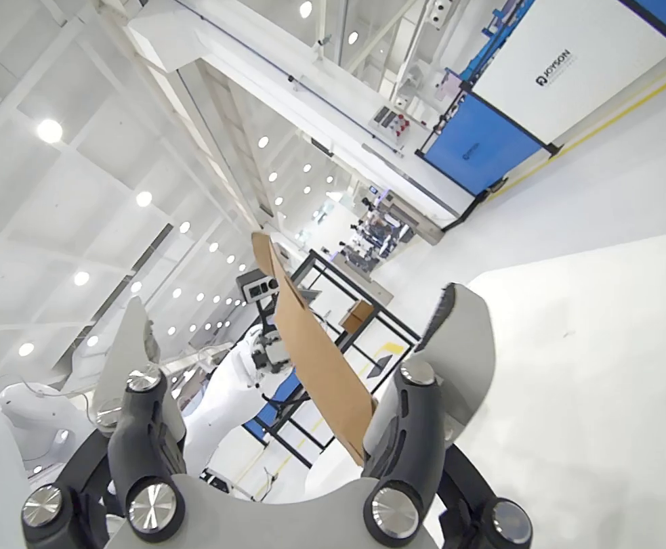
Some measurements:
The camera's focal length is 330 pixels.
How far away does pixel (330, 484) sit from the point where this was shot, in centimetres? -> 57.7 cm
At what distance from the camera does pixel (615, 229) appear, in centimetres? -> 144.4 cm
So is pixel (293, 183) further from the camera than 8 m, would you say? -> no
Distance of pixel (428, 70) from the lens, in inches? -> 188.6 in
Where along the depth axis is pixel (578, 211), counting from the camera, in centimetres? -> 181.1 cm
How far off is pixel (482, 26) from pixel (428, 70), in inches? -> 32.5 in
